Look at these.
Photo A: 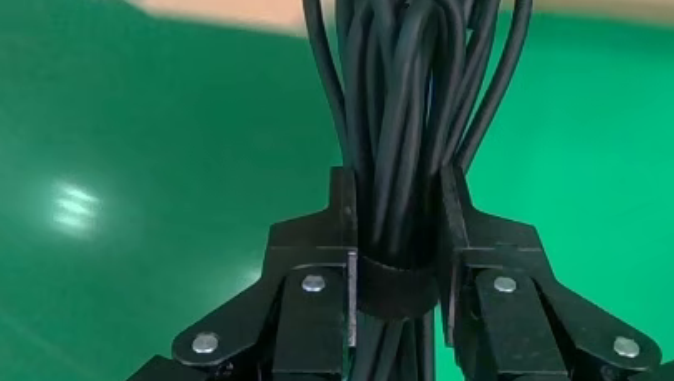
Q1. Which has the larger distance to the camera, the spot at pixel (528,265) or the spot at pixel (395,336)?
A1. The spot at pixel (395,336) sits farther back.

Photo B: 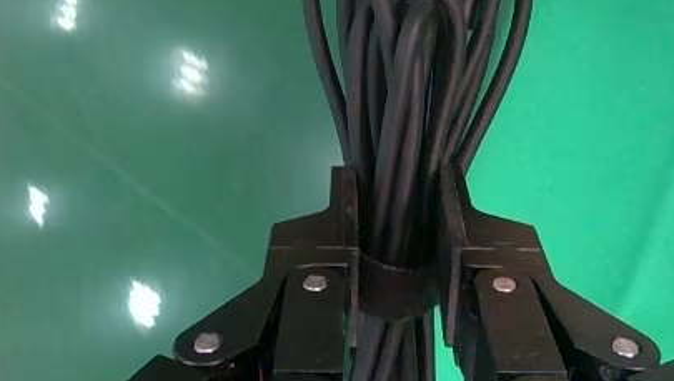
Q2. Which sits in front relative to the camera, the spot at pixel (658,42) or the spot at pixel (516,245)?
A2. The spot at pixel (516,245) is closer to the camera.

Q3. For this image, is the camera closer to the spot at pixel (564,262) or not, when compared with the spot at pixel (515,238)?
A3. no

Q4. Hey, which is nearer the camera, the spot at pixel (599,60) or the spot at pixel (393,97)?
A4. That would be the spot at pixel (393,97).

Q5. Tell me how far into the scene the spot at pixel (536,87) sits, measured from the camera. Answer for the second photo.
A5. 0.39 m from the camera.

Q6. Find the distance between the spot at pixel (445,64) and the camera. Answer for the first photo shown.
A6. 0.15 m, roughly.

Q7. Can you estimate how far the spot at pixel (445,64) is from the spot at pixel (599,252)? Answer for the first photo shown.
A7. It's about 0.20 m.

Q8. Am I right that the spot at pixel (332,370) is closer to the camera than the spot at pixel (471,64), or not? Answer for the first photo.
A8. yes

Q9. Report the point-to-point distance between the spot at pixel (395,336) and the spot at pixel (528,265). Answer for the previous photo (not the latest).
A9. approx 0.04 m

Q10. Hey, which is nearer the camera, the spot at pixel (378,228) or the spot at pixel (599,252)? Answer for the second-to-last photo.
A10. The spot at pixel (378,228) is in front.

